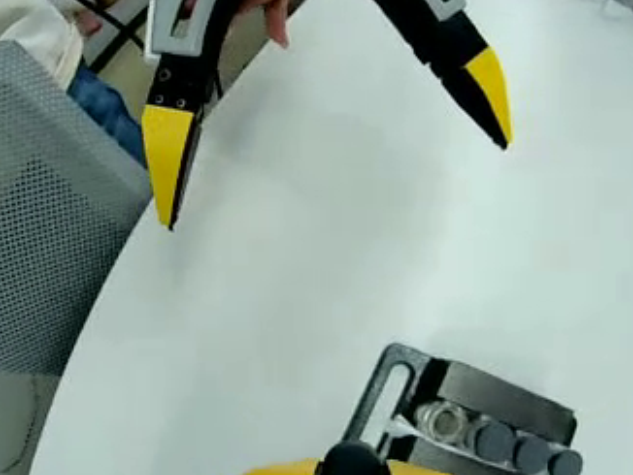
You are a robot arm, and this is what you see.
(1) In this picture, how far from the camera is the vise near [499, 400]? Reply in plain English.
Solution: The distance from the camera to the vise near [499, 400] is 17.9 centimetres.
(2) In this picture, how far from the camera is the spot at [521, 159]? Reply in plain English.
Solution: The distance from the camera to the spot at [521, 159] is 27.7 centimetres.
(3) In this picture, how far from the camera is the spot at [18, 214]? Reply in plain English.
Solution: The distance from the camera to the spot at [18, 214] is 22.2 centimetres.
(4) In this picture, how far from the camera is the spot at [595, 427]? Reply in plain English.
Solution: The distance from the camera to the spot at [595, 427] is 20.6 centimetres.
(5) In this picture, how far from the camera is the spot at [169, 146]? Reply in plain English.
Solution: The distance from the camera to the spot at [169, 146] is 15.1 centimetres.
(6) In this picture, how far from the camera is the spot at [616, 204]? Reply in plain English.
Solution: The distance from the camera to the spot at [616, 204] is 26.3 centimetres.
